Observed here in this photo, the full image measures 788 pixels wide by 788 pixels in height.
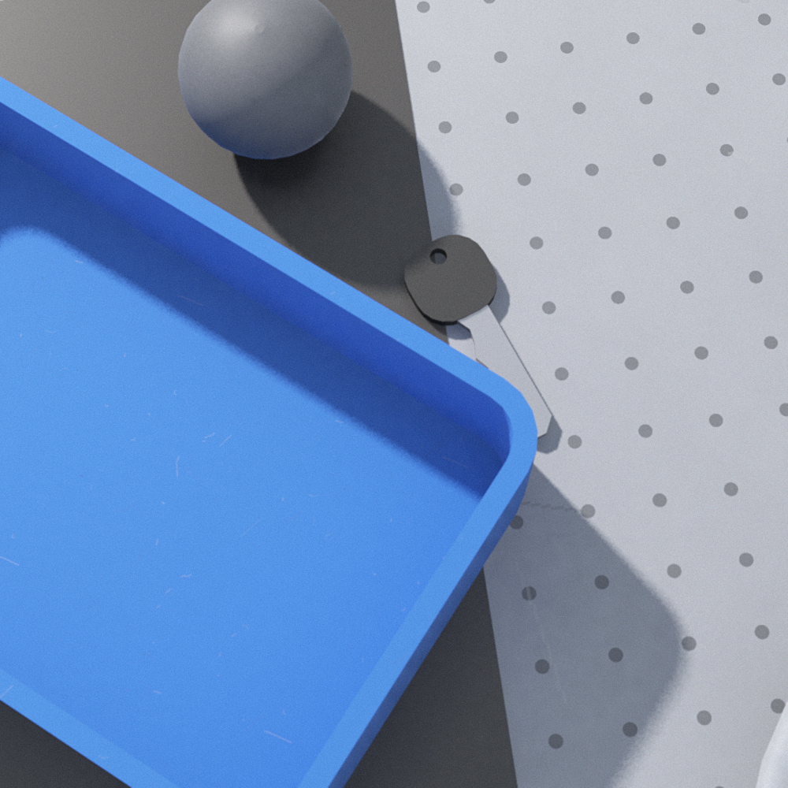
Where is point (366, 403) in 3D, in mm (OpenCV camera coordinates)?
(-6, 2, 407)

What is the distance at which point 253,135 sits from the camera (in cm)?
40.1

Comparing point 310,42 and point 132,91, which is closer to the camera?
point 310,42

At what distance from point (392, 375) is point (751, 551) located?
89 millimetres

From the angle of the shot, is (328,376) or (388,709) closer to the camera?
(388,709)

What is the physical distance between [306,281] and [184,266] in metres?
0.047

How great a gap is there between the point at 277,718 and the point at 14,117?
143mm

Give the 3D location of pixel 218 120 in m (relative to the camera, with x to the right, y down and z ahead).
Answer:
(-0.039, -0.061, 0.401)

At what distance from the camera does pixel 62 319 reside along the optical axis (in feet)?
1.355

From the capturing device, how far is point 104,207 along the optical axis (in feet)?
1.376

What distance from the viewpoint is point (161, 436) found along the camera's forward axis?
1.328 ft

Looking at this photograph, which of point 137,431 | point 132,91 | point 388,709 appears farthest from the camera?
point 132,91

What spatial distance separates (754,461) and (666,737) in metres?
0.065

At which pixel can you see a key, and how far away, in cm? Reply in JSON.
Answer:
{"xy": [467, 306], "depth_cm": 41.4}

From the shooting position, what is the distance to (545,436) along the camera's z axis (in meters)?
0.408

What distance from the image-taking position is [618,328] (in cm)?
41.6

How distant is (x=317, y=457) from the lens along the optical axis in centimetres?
40.3

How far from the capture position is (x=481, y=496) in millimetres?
401
